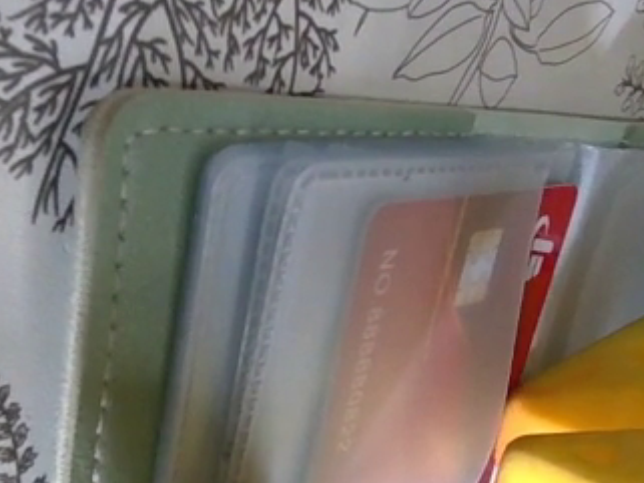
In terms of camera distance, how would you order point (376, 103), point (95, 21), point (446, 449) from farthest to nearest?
1. point (446, 449)
2. point (376, 103)
3. point (95, 21)

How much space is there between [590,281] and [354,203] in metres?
0.075

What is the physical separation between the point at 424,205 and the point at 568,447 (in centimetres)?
4.3

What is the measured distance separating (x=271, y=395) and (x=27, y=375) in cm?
2.8

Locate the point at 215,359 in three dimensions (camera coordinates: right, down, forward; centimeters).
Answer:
(-1.2, 1.3, 8.3)

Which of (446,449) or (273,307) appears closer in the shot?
(273,307)

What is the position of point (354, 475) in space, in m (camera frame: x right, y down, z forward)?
(0.004, 0.032, 0.108)

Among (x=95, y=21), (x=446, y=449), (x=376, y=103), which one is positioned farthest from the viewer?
(x=446, y=449)

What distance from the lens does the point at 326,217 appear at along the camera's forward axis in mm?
88

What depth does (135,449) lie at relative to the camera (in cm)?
8.3

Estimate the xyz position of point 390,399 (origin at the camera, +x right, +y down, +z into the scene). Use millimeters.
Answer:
(9, 22, 108)

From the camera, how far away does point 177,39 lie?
0.075 meters

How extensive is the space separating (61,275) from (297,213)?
1.01 inches

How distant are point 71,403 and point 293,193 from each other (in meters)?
0.032

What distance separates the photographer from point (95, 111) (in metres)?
0.071

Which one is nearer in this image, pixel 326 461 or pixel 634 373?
pixel 326 461

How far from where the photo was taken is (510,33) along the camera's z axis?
0.112m

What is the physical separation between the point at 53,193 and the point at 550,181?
0.082 meters

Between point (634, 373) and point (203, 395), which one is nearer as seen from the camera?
point (203, 395)

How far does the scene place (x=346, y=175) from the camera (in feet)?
0.289

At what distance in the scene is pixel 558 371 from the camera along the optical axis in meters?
0.138

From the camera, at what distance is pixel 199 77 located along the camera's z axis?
78 millimetres

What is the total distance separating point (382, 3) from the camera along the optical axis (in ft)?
0.303
